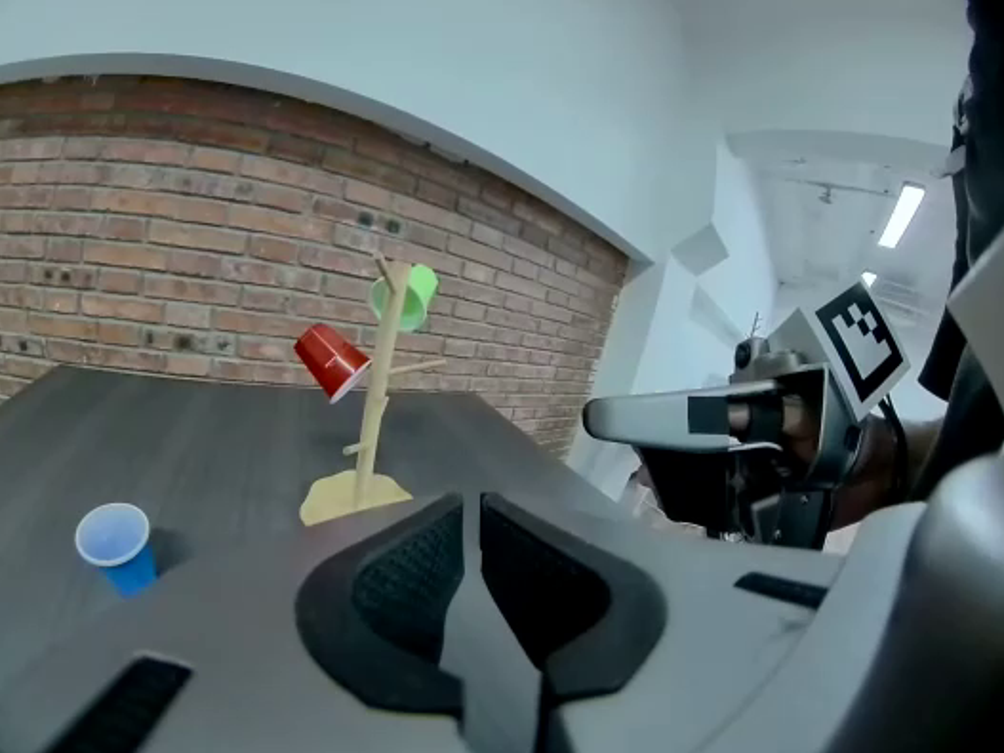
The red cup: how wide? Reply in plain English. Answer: The true width of the red cup is 54 millimeters.
